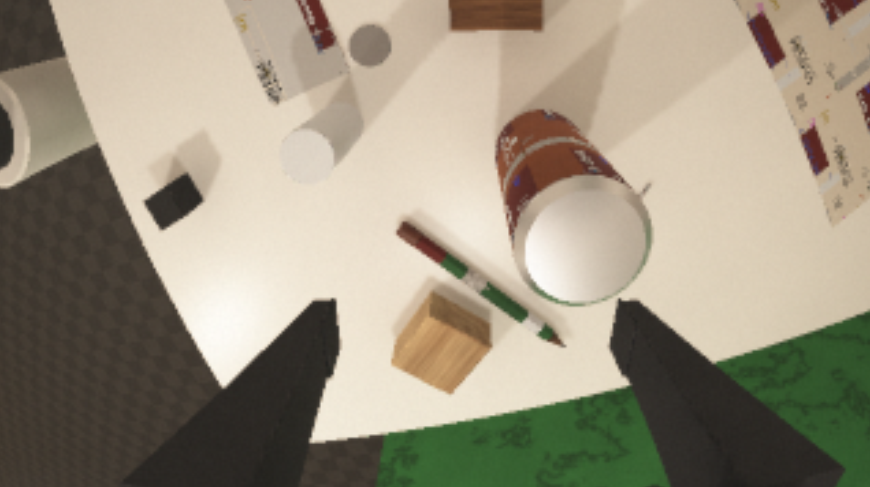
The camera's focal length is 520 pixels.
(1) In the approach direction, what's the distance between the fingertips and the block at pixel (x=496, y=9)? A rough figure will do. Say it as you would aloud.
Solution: one hundred sixty-three millimetres
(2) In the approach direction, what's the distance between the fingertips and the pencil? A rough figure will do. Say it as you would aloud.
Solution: one hundred seventy-six millimetres
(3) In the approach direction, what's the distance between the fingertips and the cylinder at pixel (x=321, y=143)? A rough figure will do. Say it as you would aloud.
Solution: one hundred thirteen millimetres
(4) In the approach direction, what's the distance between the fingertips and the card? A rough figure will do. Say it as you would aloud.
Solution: one hundred eighty-five millimetres
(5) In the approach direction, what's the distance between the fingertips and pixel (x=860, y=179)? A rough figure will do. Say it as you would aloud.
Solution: one hundred seventy-one millimetres
